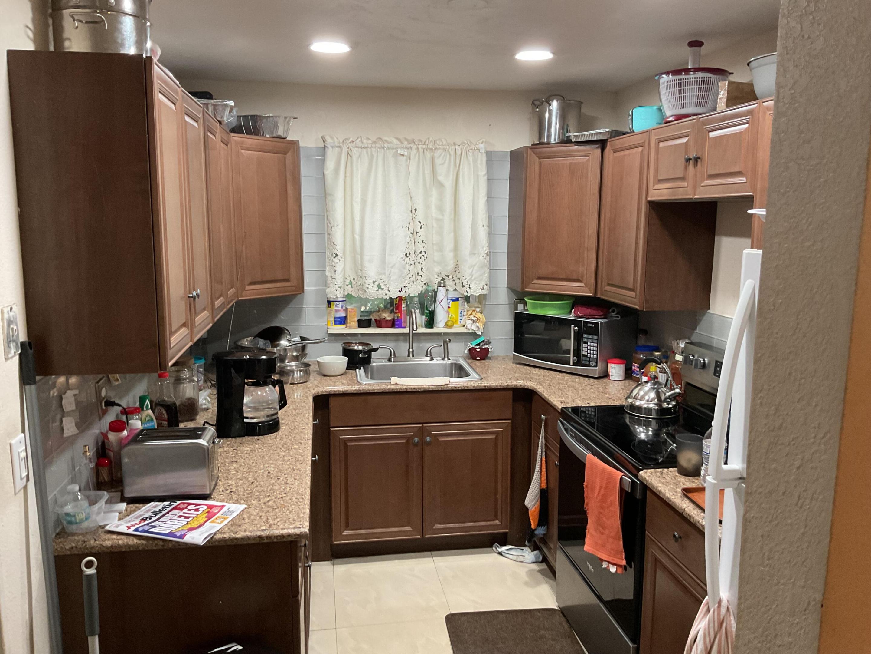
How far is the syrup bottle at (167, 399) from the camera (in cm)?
264.1
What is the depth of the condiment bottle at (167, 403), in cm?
264.1
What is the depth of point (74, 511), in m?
1.828
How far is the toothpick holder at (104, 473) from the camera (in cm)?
218.8
